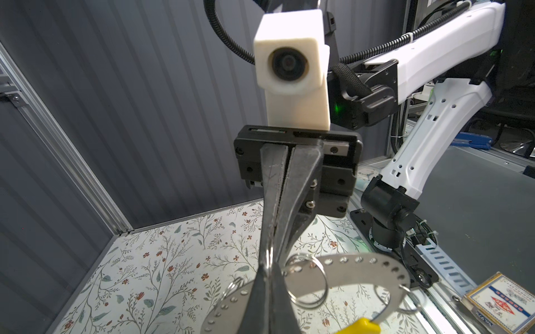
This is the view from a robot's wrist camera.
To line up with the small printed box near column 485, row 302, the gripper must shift right.
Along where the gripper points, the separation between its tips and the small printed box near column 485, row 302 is 10.8 cm.
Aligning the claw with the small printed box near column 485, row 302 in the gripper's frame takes 34.5 cm right and 22.1 cm down.
